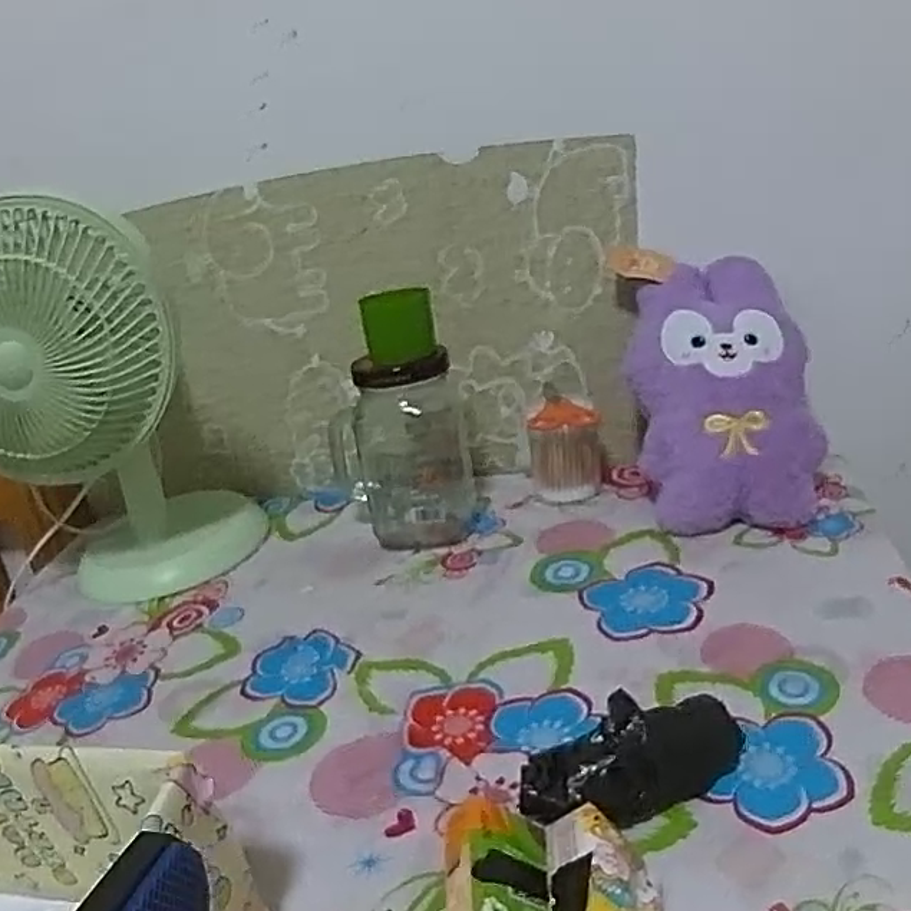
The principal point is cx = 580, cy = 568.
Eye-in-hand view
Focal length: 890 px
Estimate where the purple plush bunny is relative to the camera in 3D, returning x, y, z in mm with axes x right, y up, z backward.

(100, 161, -622)

